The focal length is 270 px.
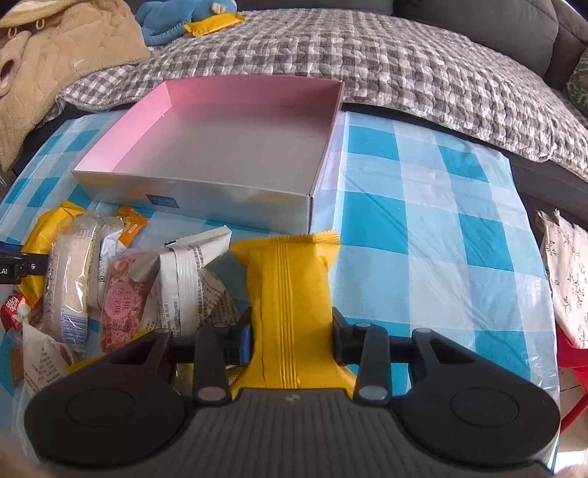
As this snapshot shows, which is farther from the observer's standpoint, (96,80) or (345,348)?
(96,80)

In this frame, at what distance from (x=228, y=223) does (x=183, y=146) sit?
5.43 inches

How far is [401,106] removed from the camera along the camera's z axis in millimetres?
286

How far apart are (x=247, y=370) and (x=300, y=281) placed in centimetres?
4.8

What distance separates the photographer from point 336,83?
0.886ft

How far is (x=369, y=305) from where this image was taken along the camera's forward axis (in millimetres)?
179

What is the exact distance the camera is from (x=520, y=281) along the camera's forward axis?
7.16 inches

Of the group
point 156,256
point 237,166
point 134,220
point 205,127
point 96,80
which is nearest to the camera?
point 156,256

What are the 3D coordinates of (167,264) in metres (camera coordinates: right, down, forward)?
(-0.067, 0.008, 0.137)

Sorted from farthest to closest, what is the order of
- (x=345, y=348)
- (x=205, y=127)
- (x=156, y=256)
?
(x=205, y=127) → (x=156, y=256) → (x=345, y=348)

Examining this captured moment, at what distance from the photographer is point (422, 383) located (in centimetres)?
5.6

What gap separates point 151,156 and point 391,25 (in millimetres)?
559

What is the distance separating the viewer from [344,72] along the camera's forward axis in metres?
0.291

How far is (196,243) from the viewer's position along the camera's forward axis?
6.37 inches

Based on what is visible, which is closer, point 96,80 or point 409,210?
point 409,210

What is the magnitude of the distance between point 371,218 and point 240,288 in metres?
0.118

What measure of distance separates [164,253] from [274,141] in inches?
7.38

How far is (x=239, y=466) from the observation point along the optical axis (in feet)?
0.117

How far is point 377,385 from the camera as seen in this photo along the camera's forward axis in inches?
2.30

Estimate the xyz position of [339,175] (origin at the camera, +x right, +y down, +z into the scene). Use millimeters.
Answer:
(44, -70, 245)

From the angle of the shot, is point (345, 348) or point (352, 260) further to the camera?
point (352, 260)

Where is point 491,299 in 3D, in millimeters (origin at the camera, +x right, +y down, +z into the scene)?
(161, 40, 175)
